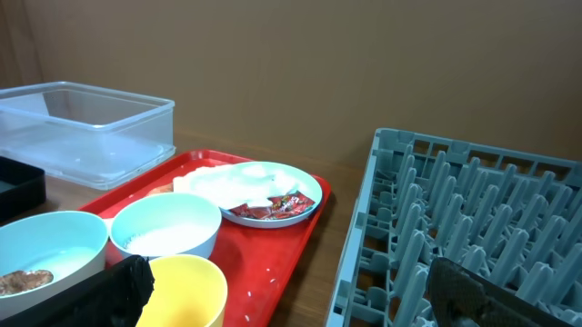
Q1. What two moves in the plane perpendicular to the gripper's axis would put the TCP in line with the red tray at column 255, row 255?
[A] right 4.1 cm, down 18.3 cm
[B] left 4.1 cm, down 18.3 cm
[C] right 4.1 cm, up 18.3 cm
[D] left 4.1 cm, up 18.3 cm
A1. [B]

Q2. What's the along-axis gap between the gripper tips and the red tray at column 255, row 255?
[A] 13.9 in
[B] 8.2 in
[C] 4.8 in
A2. [B]

